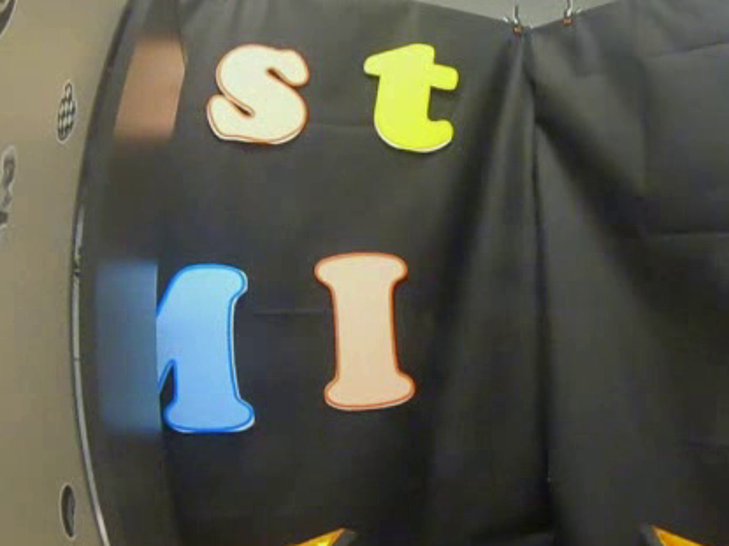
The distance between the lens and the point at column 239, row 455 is 32.9in.
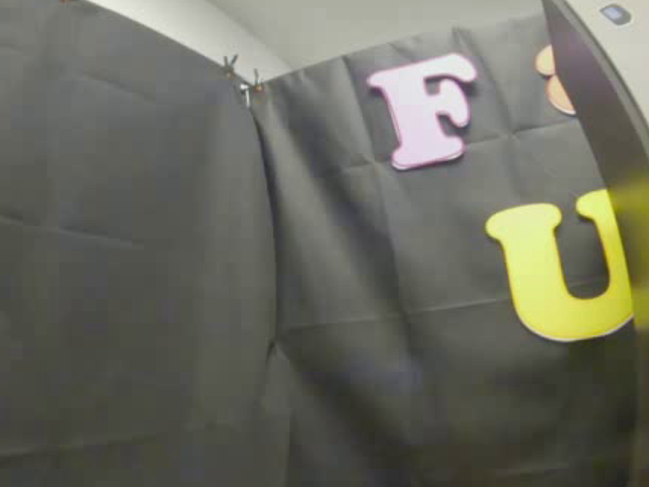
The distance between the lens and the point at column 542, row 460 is 33.6in.
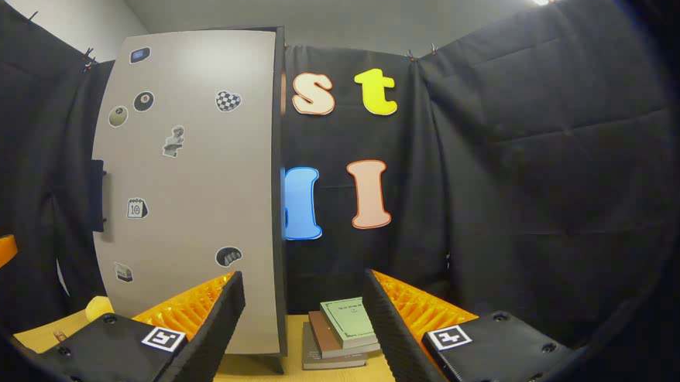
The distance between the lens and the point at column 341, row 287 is 37.8in.
